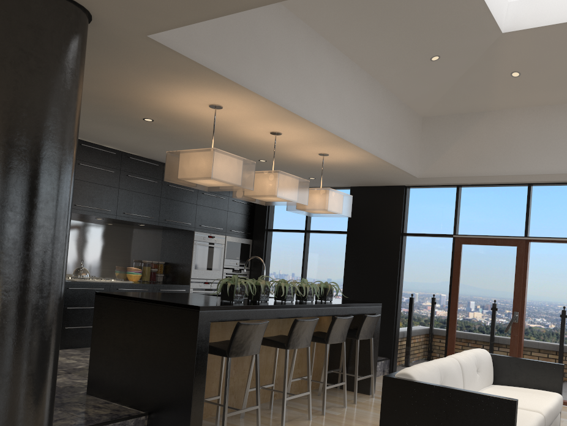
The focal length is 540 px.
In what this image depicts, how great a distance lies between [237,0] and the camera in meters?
2.90

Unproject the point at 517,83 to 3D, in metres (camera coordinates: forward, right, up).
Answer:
(6.23, 2.66, 1.46)

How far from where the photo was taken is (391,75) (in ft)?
20.0

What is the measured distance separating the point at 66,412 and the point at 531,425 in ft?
10.5

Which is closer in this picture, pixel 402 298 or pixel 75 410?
pixel 75 410

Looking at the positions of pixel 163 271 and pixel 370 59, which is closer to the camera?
pixel 370 59

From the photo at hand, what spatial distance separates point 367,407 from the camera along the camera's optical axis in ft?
18.1

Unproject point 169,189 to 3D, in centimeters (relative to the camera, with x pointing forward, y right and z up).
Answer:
(775, -162, 33)

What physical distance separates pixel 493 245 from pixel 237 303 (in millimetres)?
4120

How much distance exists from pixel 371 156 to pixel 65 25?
387 cm

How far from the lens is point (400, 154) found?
673cm

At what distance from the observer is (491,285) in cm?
700

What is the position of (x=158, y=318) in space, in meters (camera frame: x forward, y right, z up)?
(4.01, -0.93, -0.79)

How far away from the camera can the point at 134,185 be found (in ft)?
23.8

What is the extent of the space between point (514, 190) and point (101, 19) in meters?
5.67

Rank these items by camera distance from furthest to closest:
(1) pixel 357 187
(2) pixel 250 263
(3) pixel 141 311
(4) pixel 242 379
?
(2) pixel 250 263 → (1) pixel 357 187 → (4) pixel 242 379 → (3) pixel 141 311

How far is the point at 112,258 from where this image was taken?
7778mm

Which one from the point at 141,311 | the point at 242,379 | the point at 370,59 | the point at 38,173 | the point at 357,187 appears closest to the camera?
the point at 38,173

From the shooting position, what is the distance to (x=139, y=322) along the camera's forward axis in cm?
413

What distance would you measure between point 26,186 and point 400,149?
4823 mm

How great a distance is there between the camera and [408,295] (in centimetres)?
771

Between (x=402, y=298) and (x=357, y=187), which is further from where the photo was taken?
(x=357, y=187)

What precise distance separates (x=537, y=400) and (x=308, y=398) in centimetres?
195
